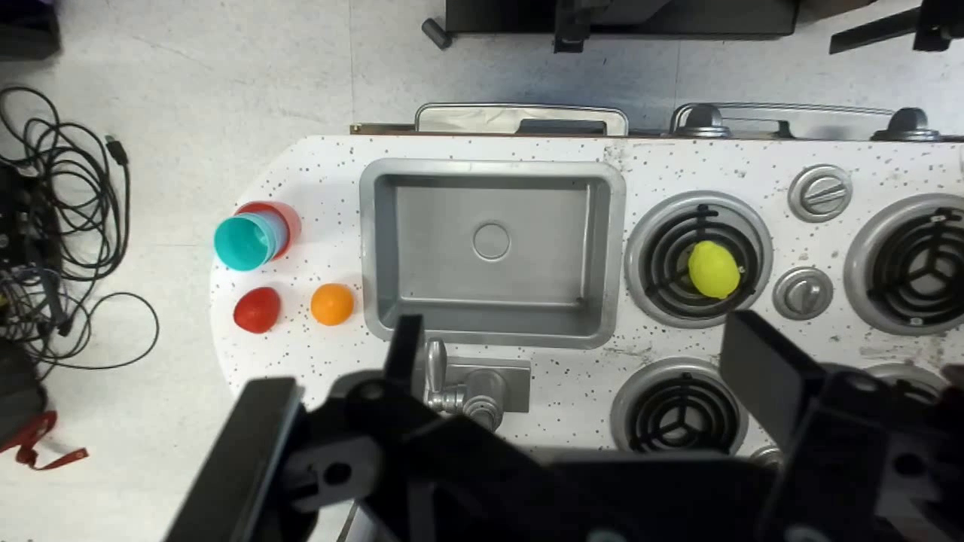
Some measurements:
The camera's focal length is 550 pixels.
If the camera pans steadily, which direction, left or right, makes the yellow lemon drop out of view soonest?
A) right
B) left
B)
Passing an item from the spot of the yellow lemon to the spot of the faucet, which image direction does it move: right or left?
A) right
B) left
B)
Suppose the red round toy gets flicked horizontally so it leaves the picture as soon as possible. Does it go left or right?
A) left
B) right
A)
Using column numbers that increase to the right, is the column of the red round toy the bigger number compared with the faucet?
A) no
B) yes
A)
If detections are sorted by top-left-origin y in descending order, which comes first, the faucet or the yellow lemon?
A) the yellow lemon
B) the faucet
B)
